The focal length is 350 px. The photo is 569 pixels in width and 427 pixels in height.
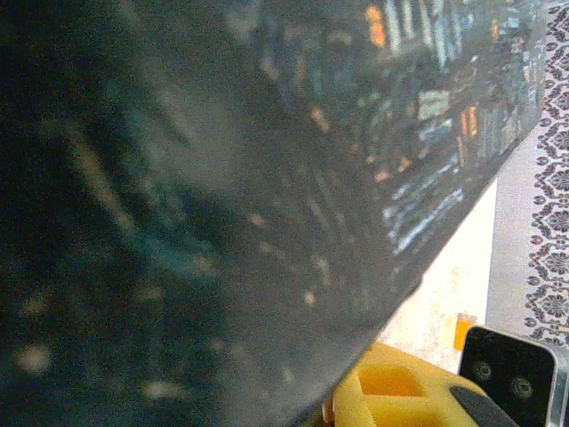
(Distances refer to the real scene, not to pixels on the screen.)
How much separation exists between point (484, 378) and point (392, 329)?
74 mm

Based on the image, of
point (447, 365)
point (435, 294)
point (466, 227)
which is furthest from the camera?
point (466, 227)

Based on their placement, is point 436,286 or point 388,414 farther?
point 436,286

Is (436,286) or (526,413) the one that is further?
(436,286)

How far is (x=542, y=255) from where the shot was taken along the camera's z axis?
50.0 centimetres

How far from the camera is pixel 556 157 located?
0.508m

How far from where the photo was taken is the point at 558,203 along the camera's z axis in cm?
49.8

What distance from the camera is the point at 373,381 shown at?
64mm

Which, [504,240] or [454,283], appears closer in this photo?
[454,283]

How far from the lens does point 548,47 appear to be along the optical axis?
1.754 ft

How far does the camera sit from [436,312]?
12.42 inches

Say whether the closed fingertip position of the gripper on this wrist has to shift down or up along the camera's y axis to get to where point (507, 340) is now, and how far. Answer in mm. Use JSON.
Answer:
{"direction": "down", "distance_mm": 27}

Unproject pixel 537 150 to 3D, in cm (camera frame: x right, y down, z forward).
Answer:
(39.2, -9.9, 52.4)

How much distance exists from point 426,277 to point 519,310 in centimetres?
33.0

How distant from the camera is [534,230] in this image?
0.511 m

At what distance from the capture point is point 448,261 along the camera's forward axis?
0.333 meters

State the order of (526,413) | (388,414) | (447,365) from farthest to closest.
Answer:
(447,365), (526,413), (388,414)

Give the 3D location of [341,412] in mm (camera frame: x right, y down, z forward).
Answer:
(10, 32, 57)

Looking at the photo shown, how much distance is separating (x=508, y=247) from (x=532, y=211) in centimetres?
6.3

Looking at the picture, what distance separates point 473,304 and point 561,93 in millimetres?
359

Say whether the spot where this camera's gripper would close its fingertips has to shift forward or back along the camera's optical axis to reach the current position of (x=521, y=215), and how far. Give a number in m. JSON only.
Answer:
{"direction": "forward", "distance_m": 0.430}

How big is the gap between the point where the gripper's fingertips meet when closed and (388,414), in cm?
4.2

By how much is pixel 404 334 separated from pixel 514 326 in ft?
1.187

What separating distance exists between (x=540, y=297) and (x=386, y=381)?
1.850 feet

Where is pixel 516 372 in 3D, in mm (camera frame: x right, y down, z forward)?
(112, 73, 163)

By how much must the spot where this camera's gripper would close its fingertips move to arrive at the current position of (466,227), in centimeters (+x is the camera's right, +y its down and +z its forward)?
(20.1, -2.3, 28.1)

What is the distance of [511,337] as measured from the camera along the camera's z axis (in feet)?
0.553
